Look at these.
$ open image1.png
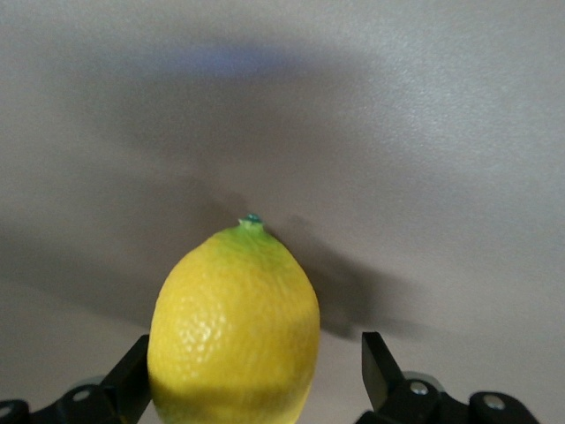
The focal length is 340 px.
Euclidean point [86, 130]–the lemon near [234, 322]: 96mm
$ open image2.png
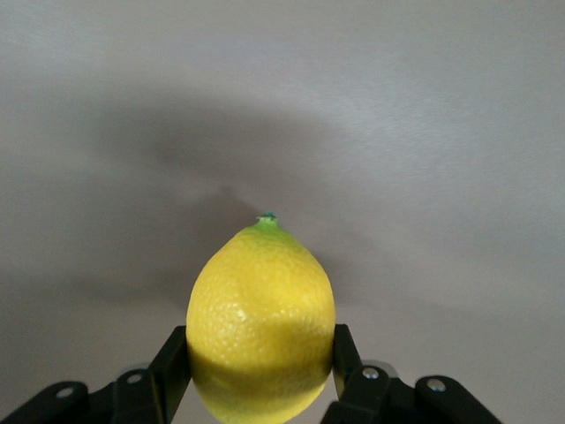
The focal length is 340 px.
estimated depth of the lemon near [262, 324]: 125mm
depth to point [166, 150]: 199mm
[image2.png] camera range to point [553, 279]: 210mm
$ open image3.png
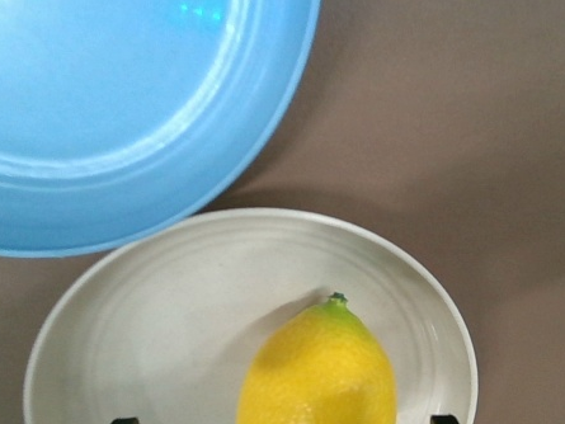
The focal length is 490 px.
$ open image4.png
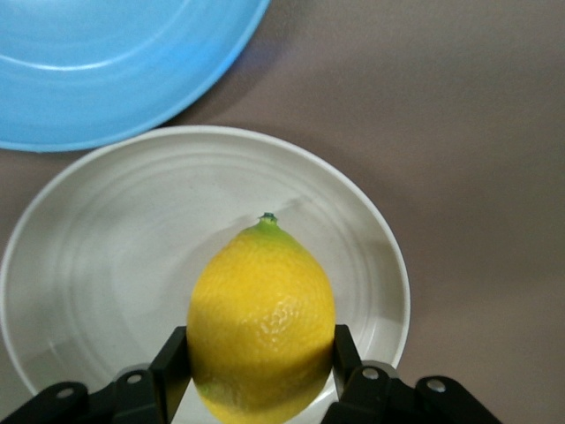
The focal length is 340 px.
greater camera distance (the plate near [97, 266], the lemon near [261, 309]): The plate
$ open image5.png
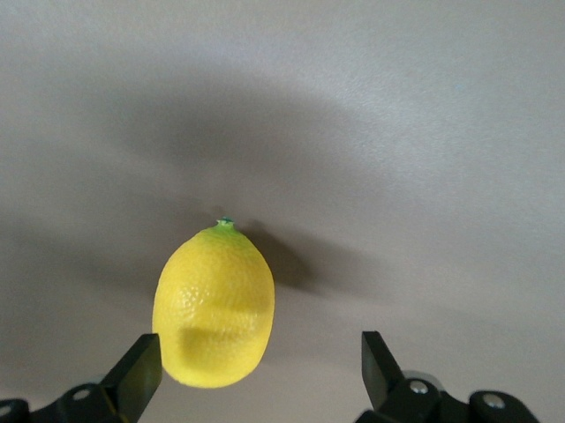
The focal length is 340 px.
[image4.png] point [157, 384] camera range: 116mm
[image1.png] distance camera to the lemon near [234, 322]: 109mm
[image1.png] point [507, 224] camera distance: 133mm
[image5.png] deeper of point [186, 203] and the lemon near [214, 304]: Point [186, 203]
